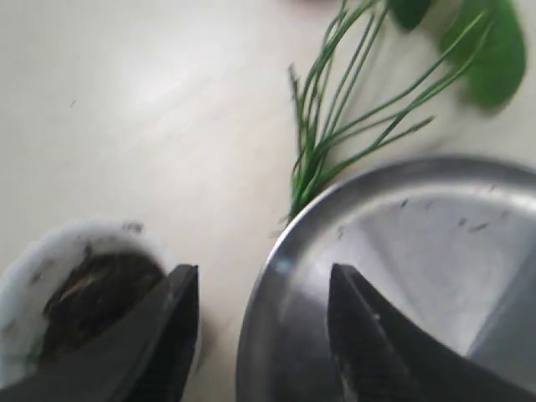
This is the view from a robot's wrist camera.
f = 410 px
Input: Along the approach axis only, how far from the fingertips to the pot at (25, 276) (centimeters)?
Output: 9.9 cm
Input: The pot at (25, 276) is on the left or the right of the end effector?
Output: left
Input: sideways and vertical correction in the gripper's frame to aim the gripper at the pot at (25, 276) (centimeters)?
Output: left by 13.3 cm and down by 5.8 cm
